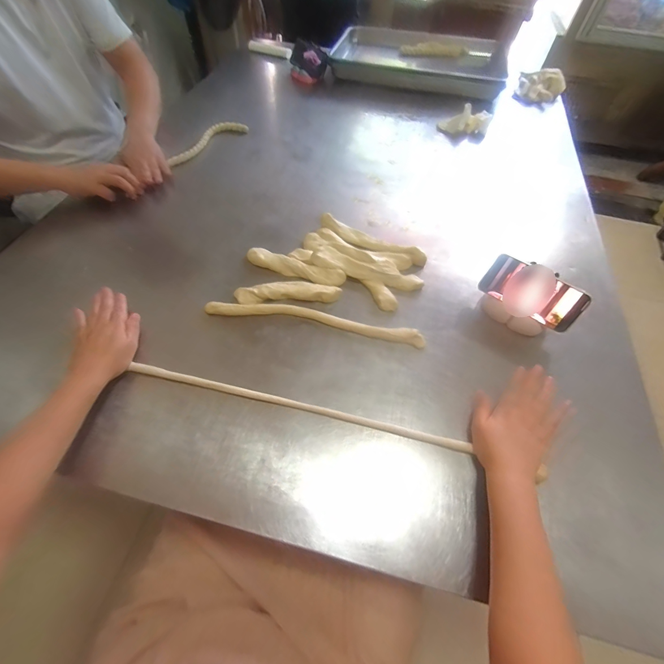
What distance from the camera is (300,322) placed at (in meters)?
0.57

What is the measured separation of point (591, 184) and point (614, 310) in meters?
1.94

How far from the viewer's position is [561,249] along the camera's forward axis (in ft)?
2.34

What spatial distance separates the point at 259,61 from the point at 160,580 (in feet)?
4.95

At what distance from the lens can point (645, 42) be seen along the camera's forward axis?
180.7cm

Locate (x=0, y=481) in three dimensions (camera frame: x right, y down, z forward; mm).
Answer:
(-334, 150, 334)

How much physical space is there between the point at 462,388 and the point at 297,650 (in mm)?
416

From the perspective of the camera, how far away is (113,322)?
52.8cm

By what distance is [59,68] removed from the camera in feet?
2.41

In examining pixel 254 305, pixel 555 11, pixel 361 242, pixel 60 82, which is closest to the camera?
pixel 254 305

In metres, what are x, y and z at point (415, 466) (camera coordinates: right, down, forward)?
(0.116, 0.187, 0.458)

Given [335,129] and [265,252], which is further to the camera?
[335,129]

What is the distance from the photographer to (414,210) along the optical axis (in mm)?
761

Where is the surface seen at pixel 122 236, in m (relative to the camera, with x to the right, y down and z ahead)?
(-0.519, -0.237, 0.820)

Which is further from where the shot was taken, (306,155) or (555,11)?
(555,11)

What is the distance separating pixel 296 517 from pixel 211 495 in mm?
114

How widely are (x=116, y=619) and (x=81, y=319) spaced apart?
18.50 inches

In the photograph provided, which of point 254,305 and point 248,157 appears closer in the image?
point 254,305

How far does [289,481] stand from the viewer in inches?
17.40

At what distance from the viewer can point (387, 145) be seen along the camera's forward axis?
90.0cm

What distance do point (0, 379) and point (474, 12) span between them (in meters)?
2.03

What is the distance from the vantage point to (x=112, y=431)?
18.70 inches

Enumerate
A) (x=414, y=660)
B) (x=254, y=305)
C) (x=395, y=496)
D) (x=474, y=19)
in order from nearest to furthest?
(x=395, y=496) < (x=254, y=305) < (x=414, y=660) < (x=474, y=19)
